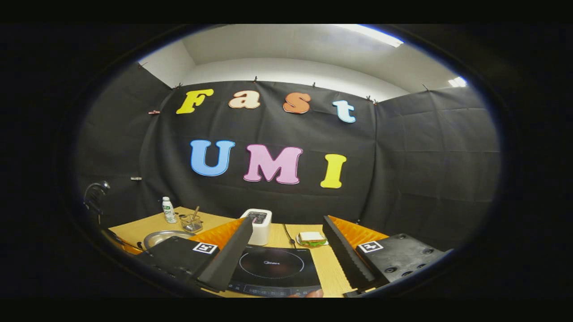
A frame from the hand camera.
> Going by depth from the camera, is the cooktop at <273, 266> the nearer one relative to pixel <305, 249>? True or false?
True.
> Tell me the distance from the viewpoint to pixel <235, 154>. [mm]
Approximately 808 mm.
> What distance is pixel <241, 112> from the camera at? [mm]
Roughly 793 mm from the viewpoint.
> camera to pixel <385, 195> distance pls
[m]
Depth: 0.759 m.
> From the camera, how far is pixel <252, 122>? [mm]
Looks like 803 mm.
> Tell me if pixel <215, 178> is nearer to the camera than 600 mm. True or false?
False.
